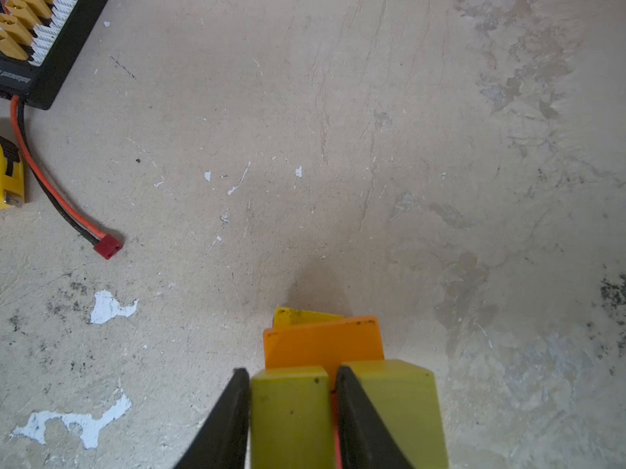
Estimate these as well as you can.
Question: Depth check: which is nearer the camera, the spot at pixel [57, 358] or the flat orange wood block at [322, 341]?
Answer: flat orange wood block at [322, 341]

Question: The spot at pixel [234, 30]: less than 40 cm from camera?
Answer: Yes

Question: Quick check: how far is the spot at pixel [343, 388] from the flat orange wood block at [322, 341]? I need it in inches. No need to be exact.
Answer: 2

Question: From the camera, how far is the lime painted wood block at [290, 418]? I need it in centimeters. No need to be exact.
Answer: 8

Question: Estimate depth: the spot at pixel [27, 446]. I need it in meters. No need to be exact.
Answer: 0.15

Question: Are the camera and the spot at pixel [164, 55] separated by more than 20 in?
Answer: No

